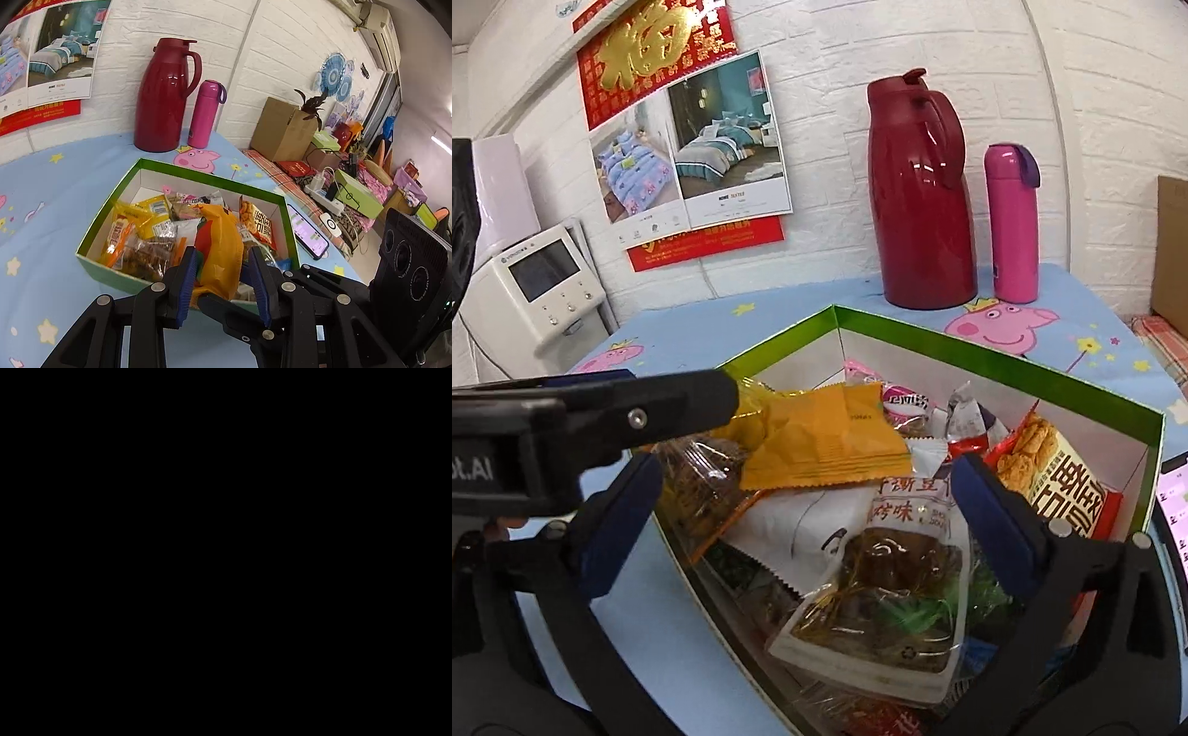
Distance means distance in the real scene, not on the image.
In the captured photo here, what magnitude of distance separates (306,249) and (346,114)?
138.5 cm

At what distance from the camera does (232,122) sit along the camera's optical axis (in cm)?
73.6

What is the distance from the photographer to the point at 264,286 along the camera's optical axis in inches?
3.05

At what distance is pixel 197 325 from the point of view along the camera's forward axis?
188 millimetres

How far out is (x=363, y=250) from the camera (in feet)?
4.825

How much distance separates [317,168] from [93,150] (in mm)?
919

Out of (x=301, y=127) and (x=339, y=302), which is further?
(x=301, y=127)

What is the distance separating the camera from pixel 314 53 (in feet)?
2.211

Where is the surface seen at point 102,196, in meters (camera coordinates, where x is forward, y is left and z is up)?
(0.304, 0.237, -0.018)

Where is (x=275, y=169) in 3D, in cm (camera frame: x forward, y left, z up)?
(74.3, -20.1, 5.9)

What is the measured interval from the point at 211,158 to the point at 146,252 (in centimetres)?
37.2

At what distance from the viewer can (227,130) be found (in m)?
0.749

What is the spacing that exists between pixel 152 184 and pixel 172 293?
0.303 metres

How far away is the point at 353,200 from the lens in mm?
703

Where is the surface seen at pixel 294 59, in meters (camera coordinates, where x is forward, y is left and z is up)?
(0.655, -0.300, 0.557)

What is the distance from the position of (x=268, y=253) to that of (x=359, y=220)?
0.734 metres

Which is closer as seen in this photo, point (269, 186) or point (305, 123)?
point (269, 186)

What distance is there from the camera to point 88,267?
0.517 feet

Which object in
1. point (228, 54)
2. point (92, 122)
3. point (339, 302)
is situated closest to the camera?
point (339, 302)

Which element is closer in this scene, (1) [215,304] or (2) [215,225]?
(1) [215,304]

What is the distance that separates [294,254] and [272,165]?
1.829 ft

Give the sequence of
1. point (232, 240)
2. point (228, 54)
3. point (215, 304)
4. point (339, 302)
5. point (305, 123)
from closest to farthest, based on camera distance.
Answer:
1. point (339, 302)
2. point (215, 304)
3. point (232, 240)
4. point (228, 54)
5. point (305, 123)

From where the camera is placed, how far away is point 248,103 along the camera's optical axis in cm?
71.1
